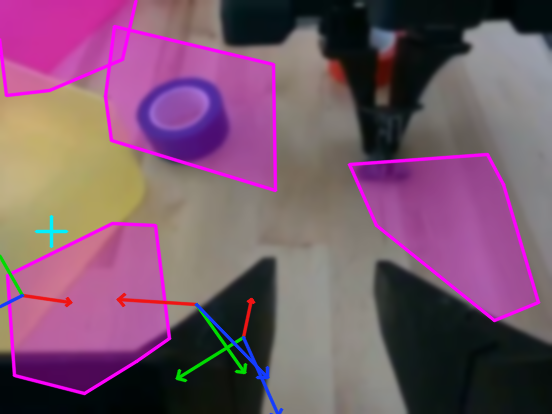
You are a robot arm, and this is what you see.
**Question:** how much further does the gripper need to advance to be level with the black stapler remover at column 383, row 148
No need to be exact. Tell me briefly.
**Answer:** 6 inches forward.

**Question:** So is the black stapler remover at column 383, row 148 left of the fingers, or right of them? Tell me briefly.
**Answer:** Right.

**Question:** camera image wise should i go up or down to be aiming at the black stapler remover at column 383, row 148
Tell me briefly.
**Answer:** It's up.

